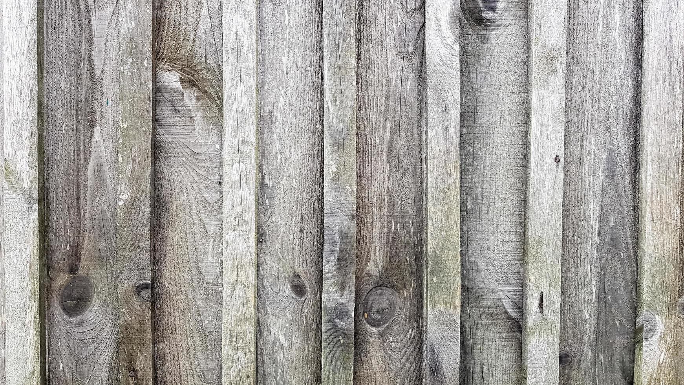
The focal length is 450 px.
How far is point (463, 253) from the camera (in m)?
0.420
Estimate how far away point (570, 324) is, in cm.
42.8
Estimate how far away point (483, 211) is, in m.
0.419
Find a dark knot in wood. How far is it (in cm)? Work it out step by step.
Pixel: (379, 306)
Edge pixels: (370, 325), (388, 287)
Apparent size = √((388 − 370)² + (325 − 287)²) = 42 px
Actual size ≈ 4.0 cm
Depth = focal length × actual size / apparent size = 450 × 4.0 / 42 = 42.9 cm
